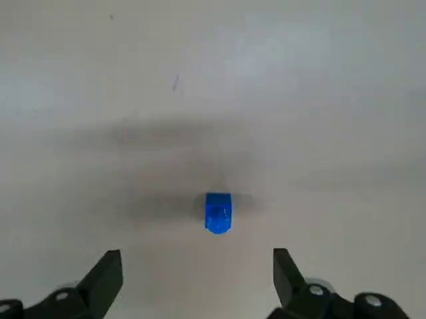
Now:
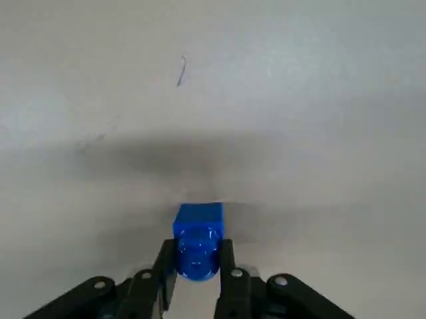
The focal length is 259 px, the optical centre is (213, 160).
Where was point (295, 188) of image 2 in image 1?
[238, 151]
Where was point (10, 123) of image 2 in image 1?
[65, 103]
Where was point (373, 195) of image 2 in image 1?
[284, 157]
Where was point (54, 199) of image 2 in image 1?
[90, 151]
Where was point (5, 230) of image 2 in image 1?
[59, 169]
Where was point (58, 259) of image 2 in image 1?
[91, 189]
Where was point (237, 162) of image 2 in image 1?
[203, 133]
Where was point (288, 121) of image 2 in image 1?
[234, 110]
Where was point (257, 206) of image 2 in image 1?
[214, 161]
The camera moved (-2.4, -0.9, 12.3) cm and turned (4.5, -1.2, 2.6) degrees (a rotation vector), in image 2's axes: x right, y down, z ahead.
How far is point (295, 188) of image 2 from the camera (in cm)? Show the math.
Match in image 1: (238, 151)
Lens distortion: small
Without the rotation = (238, 151) rotated by (-4.5, 1.2, -2.6) degrees = (244, 170)
Shift in x = 244 - 295 = -51 px
Pixels from centre = 244 - 213 = 31 px
Depth = (focal length · move right - pixels from centre · move ahead) / shift = (259 · (-2.4) - 31 · 12.3) / (-51) = (-621.6 - 381.3) / (-51) = -1002.9 / (-51) = 19.7 cm
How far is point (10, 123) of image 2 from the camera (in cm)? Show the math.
Match in image 1: (65, 103)
Lens distortion: small
Without the rotation = (65, 103) rotated by (-4.5, 1.2, -2.6) degrees = (72, 131)
Shift in x = 72 - 10 = 62 px
Pixels from centre = 72 - 213 = -141 px
Depth = (focal length · move right - pixels from centre · move ahead) / shift = (259 · (-2.4) - (-141) · 12.3) / 62 = (-621.6 - (-1734.3)) / 62 = 1112.7 / 62 = 17.9 cm
